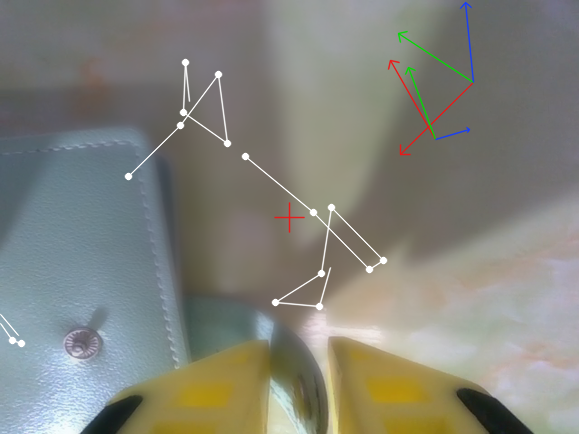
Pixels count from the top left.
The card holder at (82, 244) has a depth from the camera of 8.4 cm.
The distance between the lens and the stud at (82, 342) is 9.0 cm.
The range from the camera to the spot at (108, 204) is 8.2 cm.
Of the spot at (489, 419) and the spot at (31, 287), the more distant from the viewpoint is the spot at (31, 287).
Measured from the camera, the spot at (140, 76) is 8.9 cm away.
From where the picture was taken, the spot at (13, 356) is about 9.1 cm away.
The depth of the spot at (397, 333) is 10.3 cm.
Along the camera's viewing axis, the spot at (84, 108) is 9.2 cm out.
